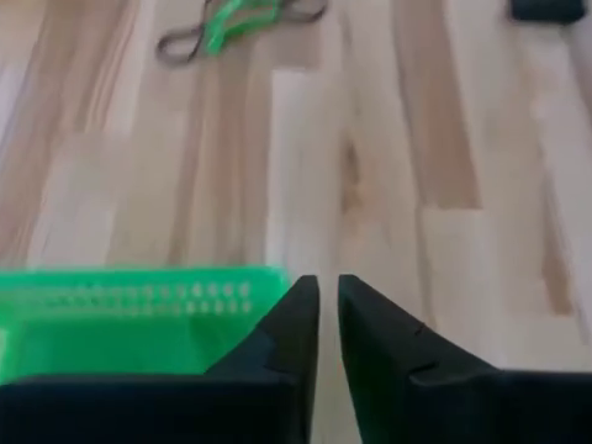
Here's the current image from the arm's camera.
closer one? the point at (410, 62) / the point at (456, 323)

the point at (456, 323)

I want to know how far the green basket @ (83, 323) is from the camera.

8.0 inches

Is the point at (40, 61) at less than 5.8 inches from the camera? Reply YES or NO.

NO

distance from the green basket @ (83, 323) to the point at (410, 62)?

10.5 inches

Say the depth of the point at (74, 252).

8.7 inches

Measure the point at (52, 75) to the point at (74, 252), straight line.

5.0 inches

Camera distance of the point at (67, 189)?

9.2 inches

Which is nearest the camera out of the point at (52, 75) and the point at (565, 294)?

the point at (565, 294)

